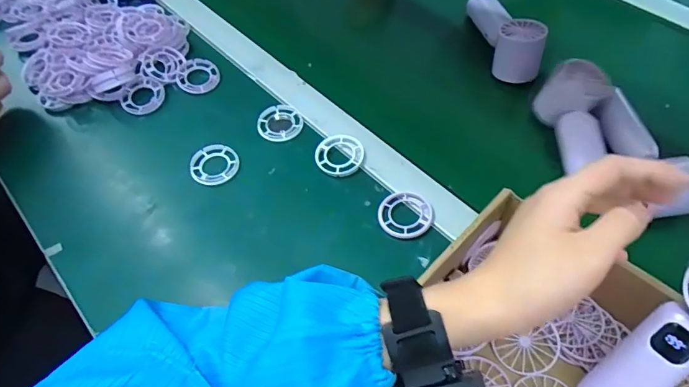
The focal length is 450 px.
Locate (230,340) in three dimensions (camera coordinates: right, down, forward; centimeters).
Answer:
(-6.8, 8.8, 26.8)

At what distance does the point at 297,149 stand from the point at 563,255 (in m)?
0.34

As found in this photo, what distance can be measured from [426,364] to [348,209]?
222 mm

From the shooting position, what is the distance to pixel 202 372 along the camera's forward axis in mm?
258

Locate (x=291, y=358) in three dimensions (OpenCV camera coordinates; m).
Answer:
(-0.028, 0.088, 0.238)

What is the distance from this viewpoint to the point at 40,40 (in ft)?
2.23

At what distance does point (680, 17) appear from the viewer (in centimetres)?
61.4

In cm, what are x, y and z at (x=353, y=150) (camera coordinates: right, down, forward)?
(1.0, -4.7, 50.8)

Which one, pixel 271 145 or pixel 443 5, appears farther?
pixel 443 5

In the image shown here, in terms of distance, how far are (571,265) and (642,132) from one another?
0.962 feet

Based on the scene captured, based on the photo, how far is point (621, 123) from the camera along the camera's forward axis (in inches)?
18.48

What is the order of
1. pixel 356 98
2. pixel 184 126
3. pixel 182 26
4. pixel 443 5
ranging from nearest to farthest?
1. pixel 184 126
2. pixel 182 26
3. pixel 443 5
4. pixel 356 98

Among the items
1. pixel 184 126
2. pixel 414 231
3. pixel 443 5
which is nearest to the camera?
pixel 414 231

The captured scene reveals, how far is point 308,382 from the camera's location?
234 millimetres

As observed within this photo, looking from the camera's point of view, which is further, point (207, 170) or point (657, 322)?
point (207, 170)

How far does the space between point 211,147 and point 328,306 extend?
0.33m

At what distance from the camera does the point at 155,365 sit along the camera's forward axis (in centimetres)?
24.8

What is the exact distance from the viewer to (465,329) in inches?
9.91

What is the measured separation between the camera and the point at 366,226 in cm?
45.6

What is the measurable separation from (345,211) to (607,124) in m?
0.29

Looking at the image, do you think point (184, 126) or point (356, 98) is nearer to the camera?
point (184, 126)

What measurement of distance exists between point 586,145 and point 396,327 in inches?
13.41

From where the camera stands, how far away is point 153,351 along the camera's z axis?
258 millimetres
